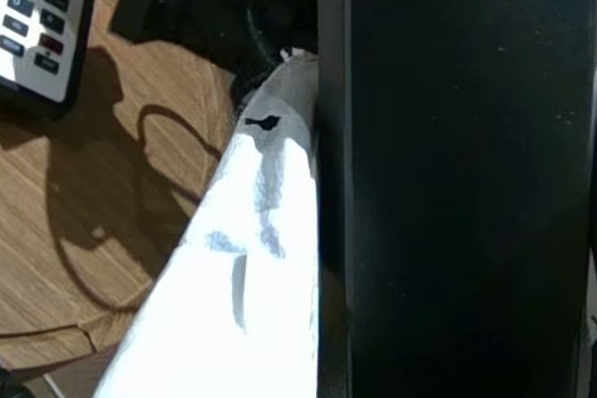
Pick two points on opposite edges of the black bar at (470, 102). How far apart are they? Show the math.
Actual size ≈ 4.0 cm
Edge pixels: (320, 102), (592, 102)
Size in pixels = 592 - 320 = 272 px
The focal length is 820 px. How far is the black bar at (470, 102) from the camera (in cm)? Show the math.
Depth = focal length * actual size / size in pixels = 820 * 4.0 / 272 = 12.1 cm
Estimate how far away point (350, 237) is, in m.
0.12
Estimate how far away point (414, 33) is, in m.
0.12
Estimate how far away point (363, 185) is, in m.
0.12
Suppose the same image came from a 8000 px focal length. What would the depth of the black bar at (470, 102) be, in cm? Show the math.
Depth = focal length * actual size / size in pixels = 8000 * 4.0 / 272 = 117.6 cm
